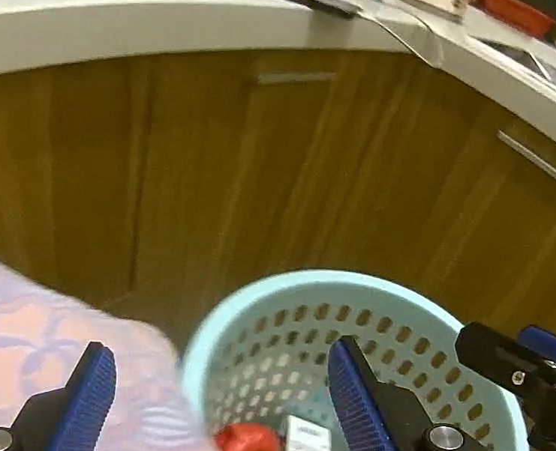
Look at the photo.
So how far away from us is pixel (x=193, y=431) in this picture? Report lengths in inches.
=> 7.9 inches or so.
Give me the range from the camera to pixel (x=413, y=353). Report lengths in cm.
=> I'd say 40.2 centimeters.
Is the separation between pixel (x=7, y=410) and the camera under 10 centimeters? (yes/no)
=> no
